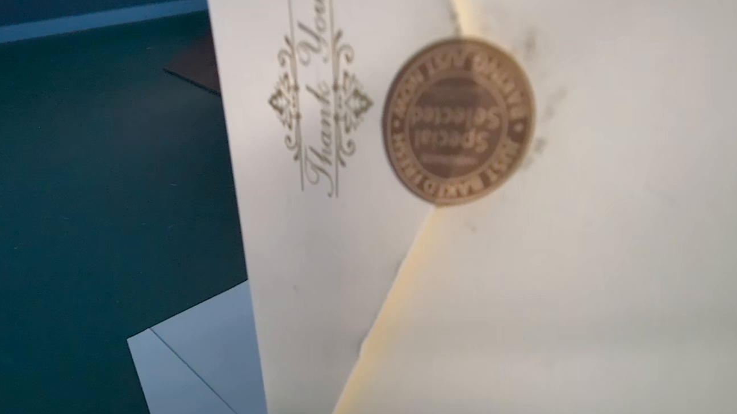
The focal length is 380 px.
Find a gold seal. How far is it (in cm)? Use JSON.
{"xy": [461, 102], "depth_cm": 5.8}
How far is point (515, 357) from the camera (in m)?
0.075
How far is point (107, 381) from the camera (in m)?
0.267
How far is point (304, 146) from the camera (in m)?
0.071
